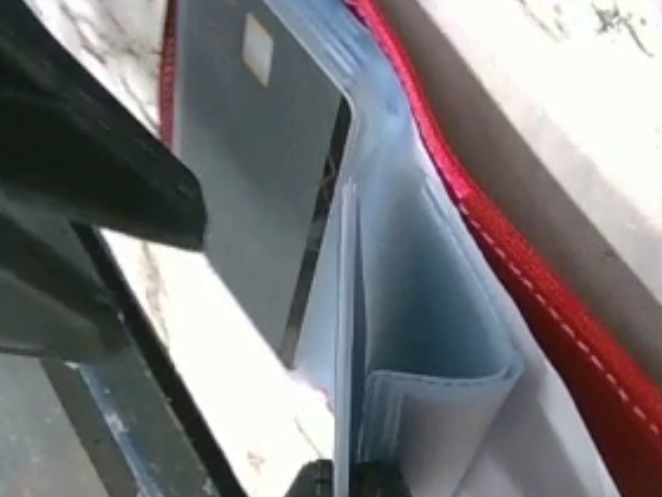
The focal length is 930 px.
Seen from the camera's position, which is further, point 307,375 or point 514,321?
point 307,375

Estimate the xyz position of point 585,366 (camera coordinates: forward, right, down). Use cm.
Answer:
(13.5, 3.8, 1.8)

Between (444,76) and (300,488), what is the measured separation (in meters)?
0.075

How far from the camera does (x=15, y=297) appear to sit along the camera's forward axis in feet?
0.504

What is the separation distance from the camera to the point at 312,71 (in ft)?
0.553

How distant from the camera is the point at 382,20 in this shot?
161 mm

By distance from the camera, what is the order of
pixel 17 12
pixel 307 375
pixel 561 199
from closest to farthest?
1. pixel 561 199
2. pixel 17 12
3. pixel 307 375

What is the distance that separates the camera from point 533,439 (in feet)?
0.461

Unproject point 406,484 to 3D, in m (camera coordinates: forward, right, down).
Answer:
(0.133, 0.011, 0.035)

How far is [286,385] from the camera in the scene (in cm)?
24.9

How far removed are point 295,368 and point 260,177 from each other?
0.049m

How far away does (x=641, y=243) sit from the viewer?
0.135 m

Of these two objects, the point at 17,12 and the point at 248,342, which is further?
the point at 248,342

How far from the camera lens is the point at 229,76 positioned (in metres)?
0.194

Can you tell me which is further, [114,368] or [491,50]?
[114,368]

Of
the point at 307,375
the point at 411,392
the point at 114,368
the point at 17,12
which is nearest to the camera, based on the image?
the point at 411,392

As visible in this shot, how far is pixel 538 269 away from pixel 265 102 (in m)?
0.070

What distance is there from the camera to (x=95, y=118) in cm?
17.6

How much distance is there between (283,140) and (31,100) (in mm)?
46

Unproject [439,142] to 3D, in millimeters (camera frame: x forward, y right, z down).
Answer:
(151, 18, -17)

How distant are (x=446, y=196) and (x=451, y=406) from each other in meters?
0.037

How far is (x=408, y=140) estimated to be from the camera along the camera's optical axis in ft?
0.506

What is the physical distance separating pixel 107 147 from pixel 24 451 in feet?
1.514
